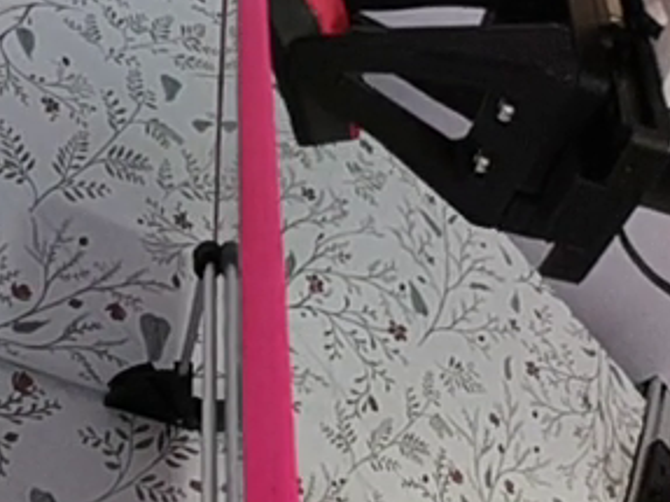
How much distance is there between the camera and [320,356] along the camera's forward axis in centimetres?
51.2

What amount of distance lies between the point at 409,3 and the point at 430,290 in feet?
1.38

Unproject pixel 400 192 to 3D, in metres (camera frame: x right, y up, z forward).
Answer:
(0.058, 0.052, 0.707)

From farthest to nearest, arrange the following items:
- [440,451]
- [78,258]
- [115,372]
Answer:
[440,451]
[78,258]
[115,372]

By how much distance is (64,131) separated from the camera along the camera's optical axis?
476 millimetres

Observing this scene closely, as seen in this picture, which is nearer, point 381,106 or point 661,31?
point 661,31

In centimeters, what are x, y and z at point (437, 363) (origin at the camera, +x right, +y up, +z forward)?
(7.7, -8.4, 59.1)

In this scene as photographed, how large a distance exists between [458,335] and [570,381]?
14.9 centimetres

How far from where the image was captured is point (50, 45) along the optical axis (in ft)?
1.69

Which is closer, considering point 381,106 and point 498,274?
point 381,106

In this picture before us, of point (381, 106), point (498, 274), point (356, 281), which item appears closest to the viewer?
point (381, 106)

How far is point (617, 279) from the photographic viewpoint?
0.82 m

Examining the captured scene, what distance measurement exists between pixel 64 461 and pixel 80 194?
172mm

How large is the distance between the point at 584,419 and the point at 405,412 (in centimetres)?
23.5

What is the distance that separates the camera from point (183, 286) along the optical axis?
469 millimetres

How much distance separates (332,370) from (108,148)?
0.665ft

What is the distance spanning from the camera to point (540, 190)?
0.749 feet

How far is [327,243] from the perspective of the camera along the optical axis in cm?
59.1

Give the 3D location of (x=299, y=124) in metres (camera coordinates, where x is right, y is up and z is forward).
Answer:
(-0.011, 0.038, 0.240)

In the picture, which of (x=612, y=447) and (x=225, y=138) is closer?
(x=225, y=138)

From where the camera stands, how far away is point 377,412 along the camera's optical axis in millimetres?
512

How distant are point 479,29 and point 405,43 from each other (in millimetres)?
21

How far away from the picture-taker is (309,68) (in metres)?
0.22
